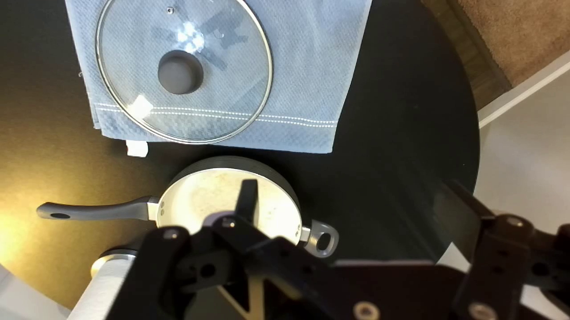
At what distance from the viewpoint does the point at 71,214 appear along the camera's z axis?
1.814 feet

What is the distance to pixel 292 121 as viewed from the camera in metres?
0.559

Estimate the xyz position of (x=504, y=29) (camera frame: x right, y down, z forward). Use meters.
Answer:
(0.884, -0.539, 1.331)

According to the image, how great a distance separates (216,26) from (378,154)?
1.152ft

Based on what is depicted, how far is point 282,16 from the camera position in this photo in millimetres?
469

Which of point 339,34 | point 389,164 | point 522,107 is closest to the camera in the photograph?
point 339,34

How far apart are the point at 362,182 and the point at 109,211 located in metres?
0.463

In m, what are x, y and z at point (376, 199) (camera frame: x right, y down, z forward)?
(0.180, 0.077, 0.657)

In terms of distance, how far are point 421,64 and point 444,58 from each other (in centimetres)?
3.5

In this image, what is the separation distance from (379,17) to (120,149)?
0.487 meters

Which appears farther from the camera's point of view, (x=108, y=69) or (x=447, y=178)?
(x=447, y=178)

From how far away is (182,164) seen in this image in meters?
0.609

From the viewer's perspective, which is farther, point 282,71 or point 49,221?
point 49,221

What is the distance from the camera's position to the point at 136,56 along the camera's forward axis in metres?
0.498

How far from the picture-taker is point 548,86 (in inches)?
48.06

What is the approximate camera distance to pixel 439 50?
500 millimetres

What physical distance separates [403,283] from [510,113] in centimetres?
138.8

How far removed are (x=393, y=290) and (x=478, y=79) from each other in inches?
64.21

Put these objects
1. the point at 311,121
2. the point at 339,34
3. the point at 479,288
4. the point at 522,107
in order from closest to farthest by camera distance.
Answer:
the point at 479,288 < the point at 339,34 < the point at 311,121 < the point at 522,107

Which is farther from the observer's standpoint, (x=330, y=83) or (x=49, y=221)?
(x=49, y=221)

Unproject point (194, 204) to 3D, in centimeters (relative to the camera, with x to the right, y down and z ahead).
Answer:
(-18.7, 8.9, 66.1)

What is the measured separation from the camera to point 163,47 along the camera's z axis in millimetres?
491

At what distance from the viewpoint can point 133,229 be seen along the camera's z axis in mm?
697
